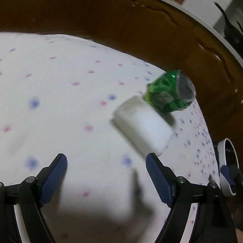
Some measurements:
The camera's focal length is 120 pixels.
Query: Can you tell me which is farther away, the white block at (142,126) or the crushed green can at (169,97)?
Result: the crushed green can
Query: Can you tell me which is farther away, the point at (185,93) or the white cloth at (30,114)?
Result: the point at (185,93)
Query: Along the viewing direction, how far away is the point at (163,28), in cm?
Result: about 61.7cm
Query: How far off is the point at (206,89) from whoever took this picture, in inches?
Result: about 23.0in
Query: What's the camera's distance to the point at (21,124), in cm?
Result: about 10.5cm
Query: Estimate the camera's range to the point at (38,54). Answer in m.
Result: about 0.159m
